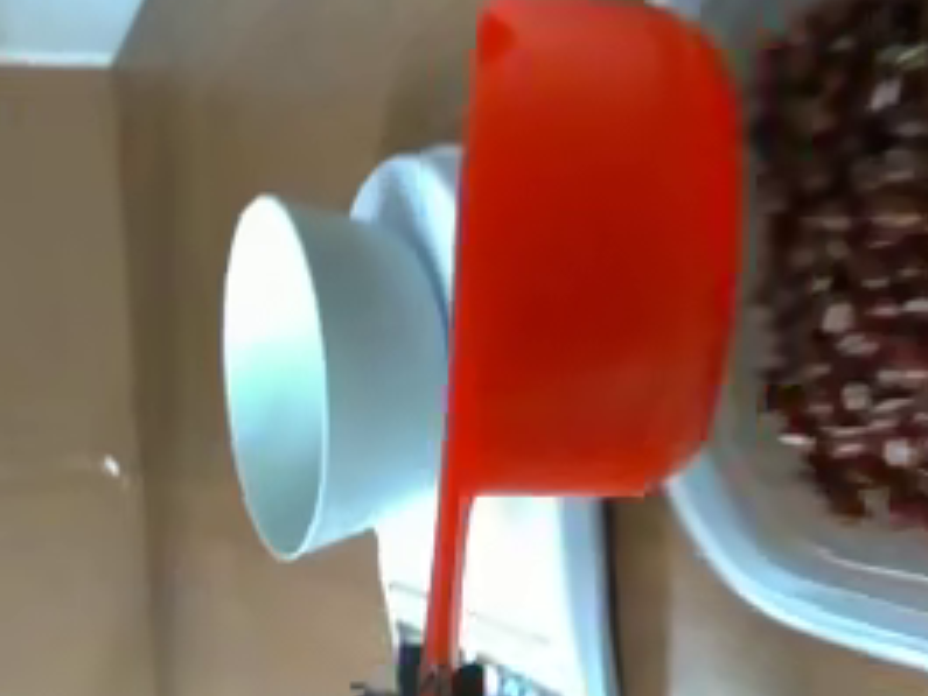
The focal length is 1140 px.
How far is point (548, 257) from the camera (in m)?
0.104
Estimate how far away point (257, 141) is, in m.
0.696
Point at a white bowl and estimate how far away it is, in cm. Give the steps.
Position in the image: (330, 330)
Endpoints: (336, 215), (336, 540)
Size in the image = 540 - 215 = 325 px
Real size ~ 10.1 cm
Depth = focal length * real size / size in the image = 1140 * 10.1 / 325 = 35.4 cm
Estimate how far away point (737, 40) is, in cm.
18.9
